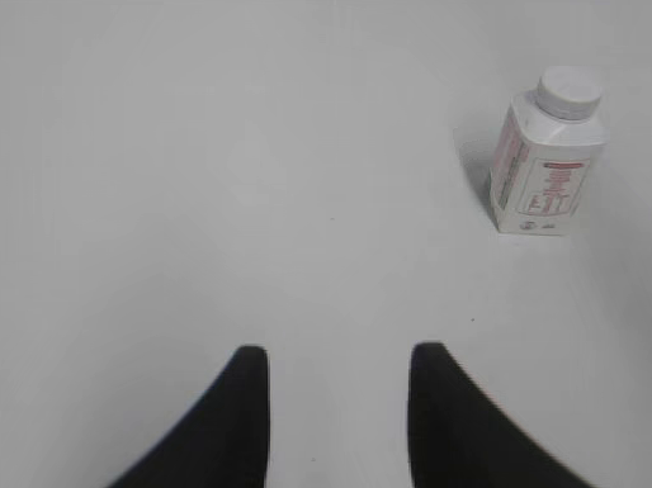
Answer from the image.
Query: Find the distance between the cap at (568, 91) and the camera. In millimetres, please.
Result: 355 mm
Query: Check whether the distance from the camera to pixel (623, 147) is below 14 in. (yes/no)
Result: no
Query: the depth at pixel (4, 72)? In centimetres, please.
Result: 49.6 cm
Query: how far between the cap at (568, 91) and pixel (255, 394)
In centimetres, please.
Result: 31.6 cm
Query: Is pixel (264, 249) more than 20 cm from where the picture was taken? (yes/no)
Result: yes
